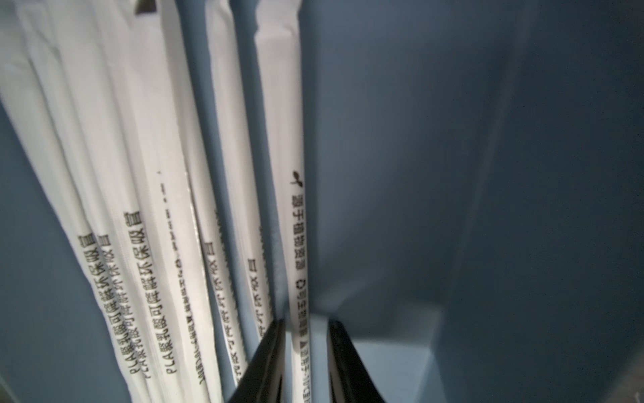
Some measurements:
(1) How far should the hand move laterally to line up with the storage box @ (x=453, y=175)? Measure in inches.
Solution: Looks like 1.6in right.
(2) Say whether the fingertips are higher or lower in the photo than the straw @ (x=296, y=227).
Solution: In the photo, the fingertips appear lower than the straw @ (x=296, y=227).
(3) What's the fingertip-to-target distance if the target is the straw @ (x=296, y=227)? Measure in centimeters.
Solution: The straw @ (x=296, y=227) is 4.7cm away.
